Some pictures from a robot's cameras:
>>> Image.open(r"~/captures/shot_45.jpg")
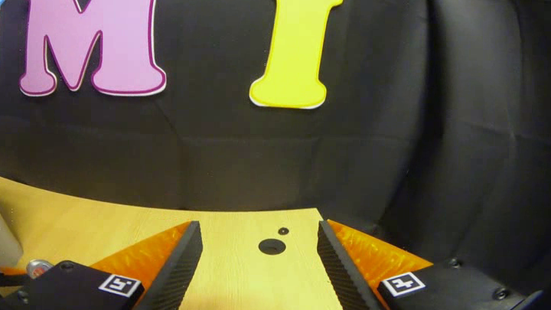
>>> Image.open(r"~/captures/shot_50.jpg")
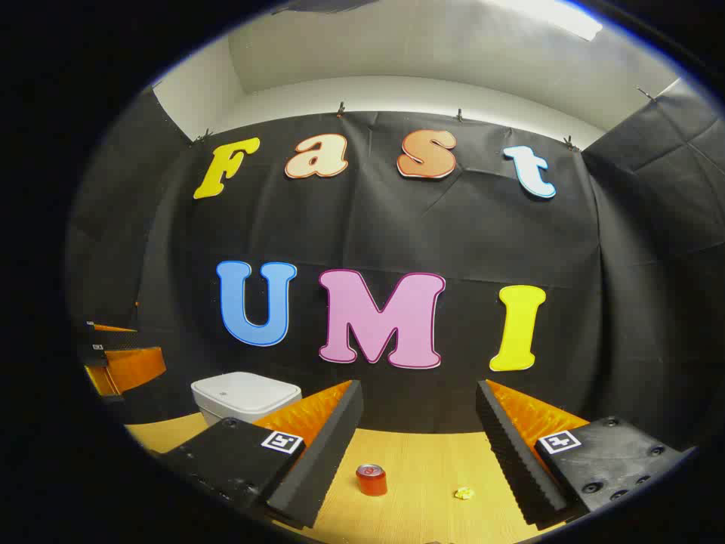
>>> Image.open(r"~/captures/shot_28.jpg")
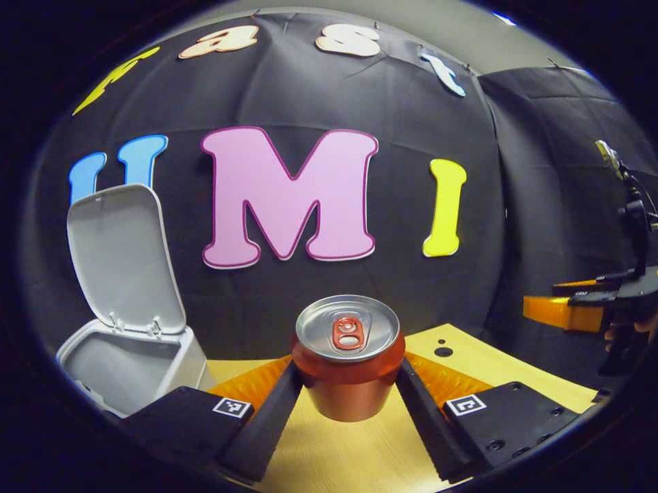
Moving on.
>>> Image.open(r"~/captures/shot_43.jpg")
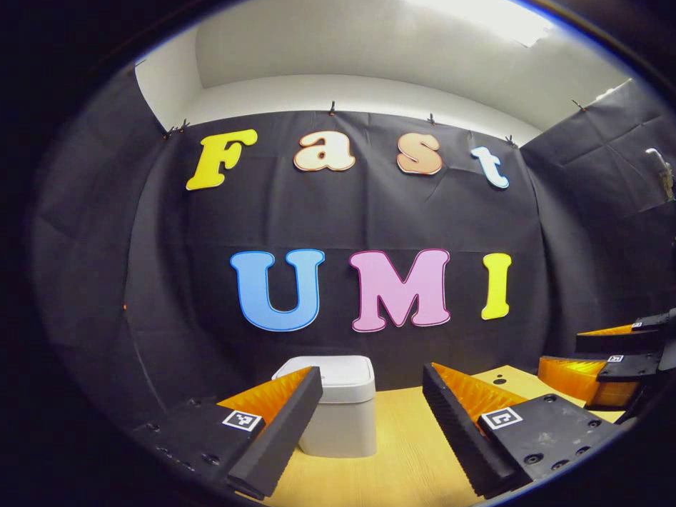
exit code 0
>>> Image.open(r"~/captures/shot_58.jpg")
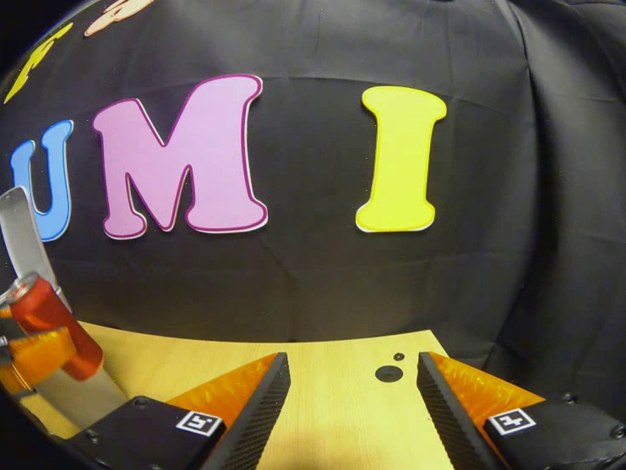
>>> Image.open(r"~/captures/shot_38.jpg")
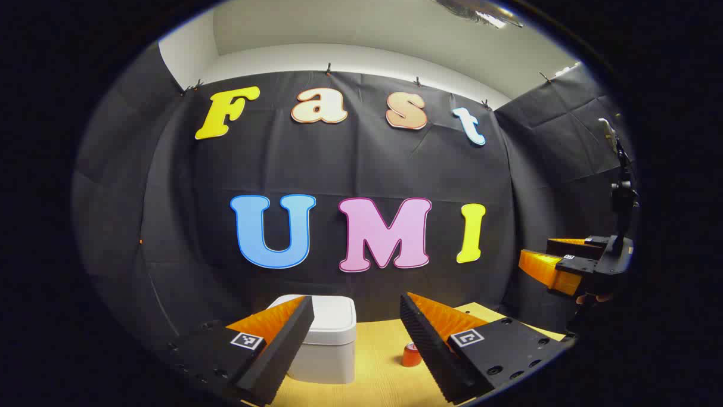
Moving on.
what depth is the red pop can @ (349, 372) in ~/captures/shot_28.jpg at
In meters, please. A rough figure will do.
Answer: 0.09 m
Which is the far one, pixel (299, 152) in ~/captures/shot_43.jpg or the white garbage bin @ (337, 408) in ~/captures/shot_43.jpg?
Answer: Pixel (299, 152) in ~/captures/shot_43.jpg
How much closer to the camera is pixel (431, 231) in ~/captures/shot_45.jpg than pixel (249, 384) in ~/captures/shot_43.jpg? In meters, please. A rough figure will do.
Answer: 0.20 m
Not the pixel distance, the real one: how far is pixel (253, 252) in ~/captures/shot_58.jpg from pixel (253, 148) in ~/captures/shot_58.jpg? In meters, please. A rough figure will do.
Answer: 0.21 m
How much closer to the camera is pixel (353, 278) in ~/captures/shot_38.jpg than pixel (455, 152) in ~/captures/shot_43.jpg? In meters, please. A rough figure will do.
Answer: 0.15 m
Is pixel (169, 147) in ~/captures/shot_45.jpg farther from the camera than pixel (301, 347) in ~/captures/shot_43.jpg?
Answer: No
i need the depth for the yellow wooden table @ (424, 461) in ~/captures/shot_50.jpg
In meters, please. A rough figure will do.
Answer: 0.47 m
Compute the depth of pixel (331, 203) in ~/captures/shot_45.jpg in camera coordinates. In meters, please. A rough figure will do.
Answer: 0.65 m
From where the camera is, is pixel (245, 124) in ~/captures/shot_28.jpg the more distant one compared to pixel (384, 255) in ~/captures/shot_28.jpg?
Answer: No
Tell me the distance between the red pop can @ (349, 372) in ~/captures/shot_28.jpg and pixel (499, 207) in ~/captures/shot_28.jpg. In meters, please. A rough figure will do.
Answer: 0.78 m
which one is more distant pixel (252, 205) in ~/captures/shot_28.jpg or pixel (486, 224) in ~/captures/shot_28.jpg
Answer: Pixel (486, 224) in ~/captures/shot_28.jpg
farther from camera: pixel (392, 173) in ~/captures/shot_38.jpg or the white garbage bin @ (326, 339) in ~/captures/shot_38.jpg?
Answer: Pixel (392, 173) in ~/captures/shot_38.jpg
